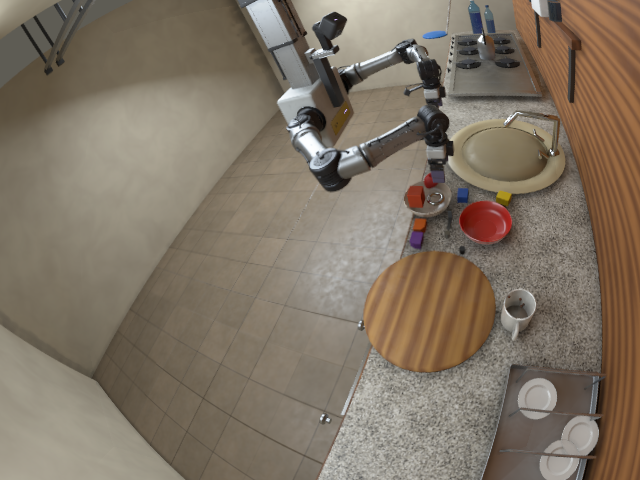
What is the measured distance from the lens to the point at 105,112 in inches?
97.70

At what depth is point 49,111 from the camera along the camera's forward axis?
1942mm

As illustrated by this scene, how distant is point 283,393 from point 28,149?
3086mm

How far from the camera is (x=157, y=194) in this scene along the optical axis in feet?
10.505

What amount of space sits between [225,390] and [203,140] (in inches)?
121.44

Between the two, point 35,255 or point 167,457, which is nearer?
point 167,457

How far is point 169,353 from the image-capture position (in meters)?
2.316

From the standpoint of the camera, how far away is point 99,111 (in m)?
2.419

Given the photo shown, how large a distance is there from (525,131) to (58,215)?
12.034 ft

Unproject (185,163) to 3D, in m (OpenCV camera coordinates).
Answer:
(-1.683, -0.958, 3.489)

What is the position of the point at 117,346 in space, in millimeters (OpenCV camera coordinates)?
(-2176, 1145, 2643)

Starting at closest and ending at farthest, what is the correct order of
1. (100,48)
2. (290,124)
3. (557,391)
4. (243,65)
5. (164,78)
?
1. (557,391)
2. (290,124)
3. (100,48)
4. (164,78)
5. (243,65)

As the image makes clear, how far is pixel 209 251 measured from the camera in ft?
9.857

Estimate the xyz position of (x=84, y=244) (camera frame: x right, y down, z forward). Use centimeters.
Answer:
(-240.8, 4.6, 247.6)

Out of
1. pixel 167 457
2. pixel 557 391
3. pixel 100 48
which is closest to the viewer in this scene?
pixel 557 391

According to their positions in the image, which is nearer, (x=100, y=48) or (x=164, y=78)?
(x=100, y=48)

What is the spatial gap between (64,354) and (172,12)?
4.239 m

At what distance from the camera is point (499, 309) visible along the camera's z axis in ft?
2.447

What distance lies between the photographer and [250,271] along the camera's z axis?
8.455 feet

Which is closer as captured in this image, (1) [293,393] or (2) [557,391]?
(2) [557,391]

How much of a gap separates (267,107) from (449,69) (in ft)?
11.682

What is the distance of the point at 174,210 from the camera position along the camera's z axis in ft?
11.251

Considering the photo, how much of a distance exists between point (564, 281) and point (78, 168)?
364.7 centimetres
